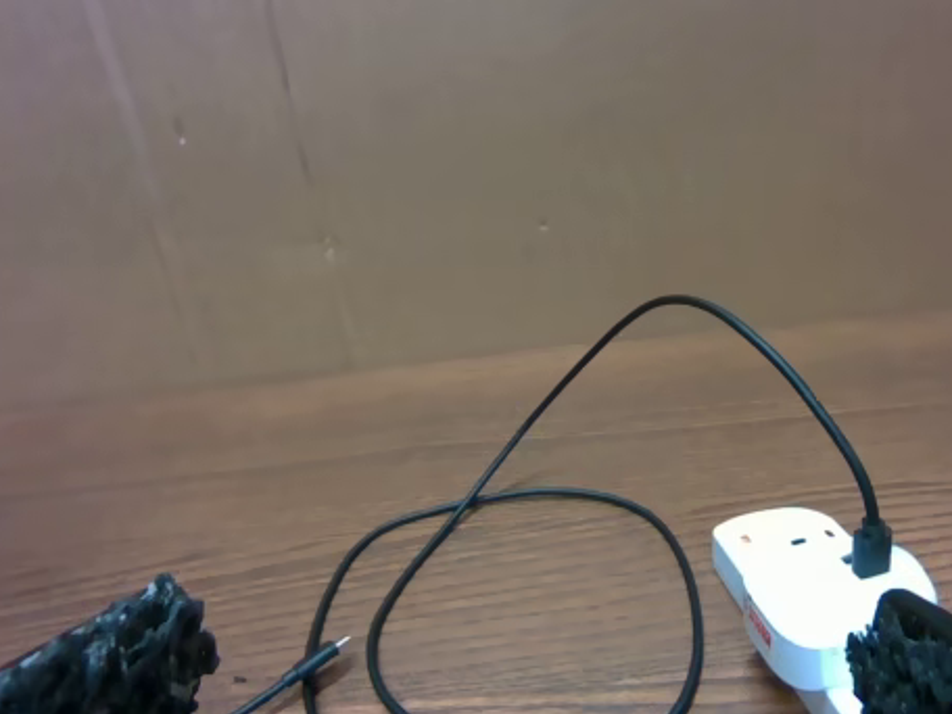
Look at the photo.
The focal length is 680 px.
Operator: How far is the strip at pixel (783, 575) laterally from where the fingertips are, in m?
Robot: 0.096 right
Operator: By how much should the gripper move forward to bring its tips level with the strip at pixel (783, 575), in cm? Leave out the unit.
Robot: 14.3
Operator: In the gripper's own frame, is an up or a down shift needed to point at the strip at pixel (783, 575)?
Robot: down
